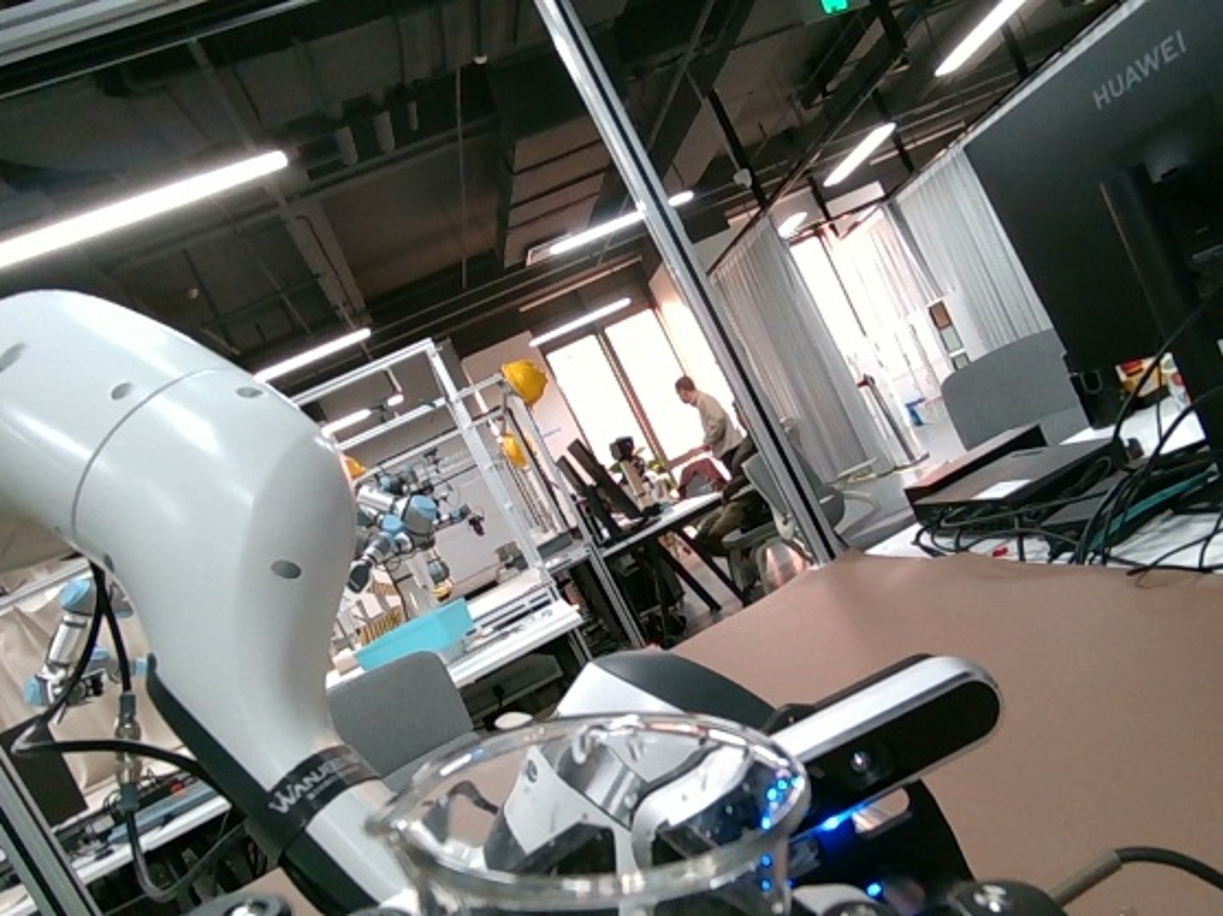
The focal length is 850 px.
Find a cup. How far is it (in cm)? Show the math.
Location: (630, 882)
Endpoints: (415, 883), (785, 883)
Size in pixels = 785 − 415 = 370 px
Physical size ≈ 4.6 cm
Distance from the camera = focal length × physical size ÷ size in pixels = 850 × 4.6 ÷ 370 = 10.6 cm
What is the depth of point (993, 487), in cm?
110.7
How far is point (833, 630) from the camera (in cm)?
99.6
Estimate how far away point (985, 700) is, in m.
0.21
